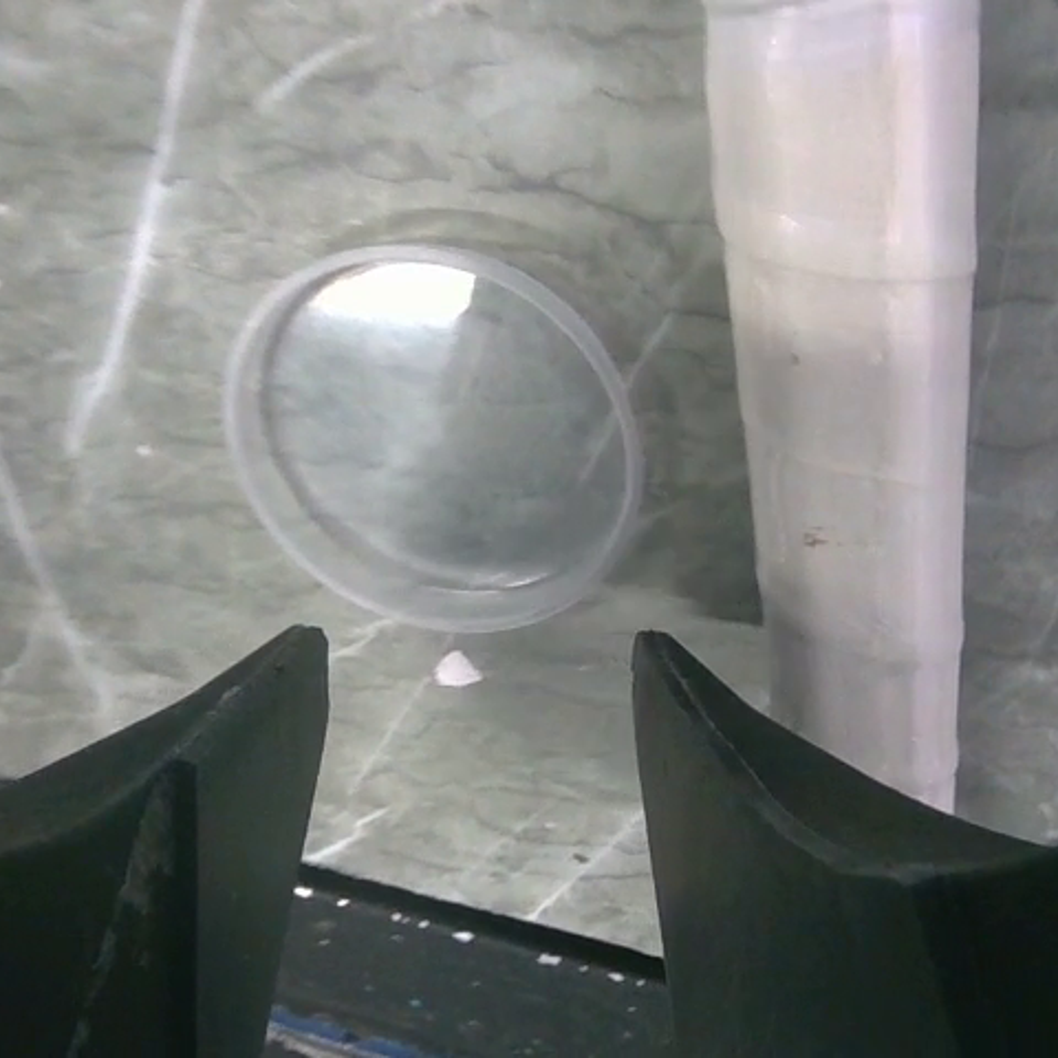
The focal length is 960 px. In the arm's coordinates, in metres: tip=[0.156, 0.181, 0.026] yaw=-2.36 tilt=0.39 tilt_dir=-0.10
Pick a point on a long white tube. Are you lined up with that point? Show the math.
Long white tube: pixel (840, 76)
Going straight down, the gripper lands at: (507, 573)
Gap right in the image: about 0.040 m
Gap up in the image: about 0.083 m
Image right, in the arm's axes = (cos(yaw), sin(yaw)) = (cos(-2.36), sin(-2.36)) = (-0.710, -0.704)
Image up, in the arm's axes = (-sin(yaw), cos(yaw)) = (0.704, -0.710)
Move = gap right * image right + gap up * image up = 0.040 * (-0.710, -0.704) + 0.083 * (0.704, -0.710) = (0.030, -0.087) m
Target = tip + move = (0.156, 0.181) + (0.030, -0.087) = (0.186, 0.094) m
Distance to move = sqrt(0.030^2 + (-0.087)^2) = 0.092 m
Lined up (within 0.02 m)? 0.092 >= 0.02, so no
